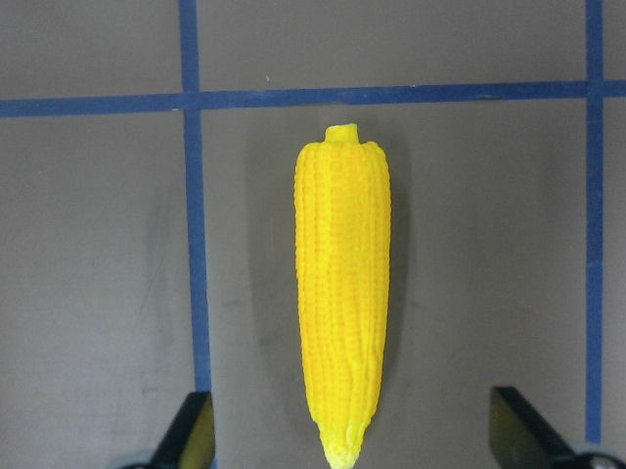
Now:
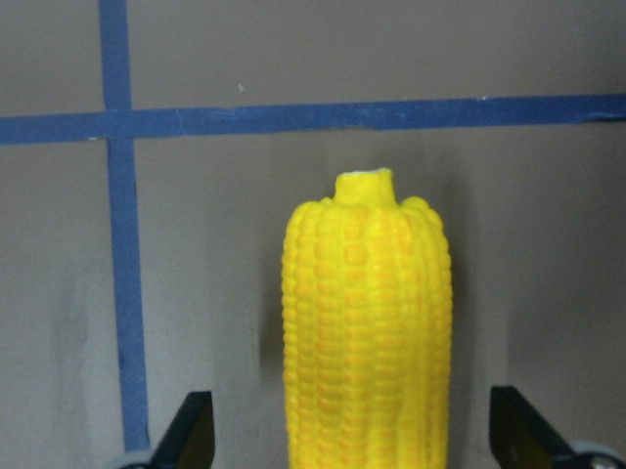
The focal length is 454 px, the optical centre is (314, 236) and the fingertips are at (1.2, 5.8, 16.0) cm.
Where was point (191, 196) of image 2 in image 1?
[236, 146]
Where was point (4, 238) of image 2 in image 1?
[116, 173]
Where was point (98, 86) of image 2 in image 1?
[178, 76]
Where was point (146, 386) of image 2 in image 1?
[206, 267]
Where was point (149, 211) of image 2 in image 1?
[209, 156]
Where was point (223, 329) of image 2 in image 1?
[254, 231]
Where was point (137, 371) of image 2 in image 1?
[200, 258]
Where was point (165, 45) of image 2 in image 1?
[221, 51]
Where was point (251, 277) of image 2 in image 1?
[272, 196]
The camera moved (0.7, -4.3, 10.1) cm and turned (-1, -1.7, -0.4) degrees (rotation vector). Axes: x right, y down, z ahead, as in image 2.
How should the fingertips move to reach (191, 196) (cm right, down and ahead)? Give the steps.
Same point in image 1: (236, 146)
Lens distortion: small
Corrected for the turn = (236, 146) rotated by (1, 1.7, 0.4) degrees = (250, 138)
Disparity in x = 250 - 191 = 59 px
Pixels from centre = 250 - 314 = -64 px
Depth = (focal length * move right - pixels from centre * move ahead) / disparity = (454 * 0.7 - (-64) * 10.1) / 59 = (317.8 - (-646.4)) / 59 = 964.2 / 59 = 16.3 cm
Right of the camera = (x - centre x) * depth / focal length = (191 - 314) * 16.3 / 454 = -4.4 cm
Down from the camera = (y - centre y) * depth / focal length = (196 - 236) * 16.3 / 454 = -1.4 cm
From the fingertips = (right, down, depth) - fingertips = (-4.4, -1.4, 16.3) - (1.2, 5.8, 16.0) = (-5.6, -7.2, 0.3) cm
If I closed now, would that point be between the fingertips? no
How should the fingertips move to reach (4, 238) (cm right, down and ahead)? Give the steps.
Same point in image 1: (116, 173)
Lens distortion: small
Corrected for the turn = (116, 173) rotated by (1, 1.7, 0.4) degrees = (132, 164)
Disparity in x = 132 - 4 = 128 px
Pixels from centre = 132 - 314 = -182 px
Depth = (focal length * move right - pixels from centre * move ahead) / disparity = (454 * 0.7 - (-182) * 10.1) / 128 = (317.8 - (-1838.2)) / 128 = 2156 / 128 = 16.8 cm
Right of the camera = (x - centre x) * depth / focal length = (4 - 314) * 16.8 / 454 = -11.5 cm
Down from the camera = (y - centre y) * depth / focal length = (238 - 236) * 16.8 / 454 = 0.1 cm
From the fingertips = (right, down, depth) - fingertips = (-11.5, 0.1, 16.8) - (1.2, 5.8, 16.0) = (-12.7, -5.7, 0.8) cm
If I closed now, would that point be between the fingertips? no
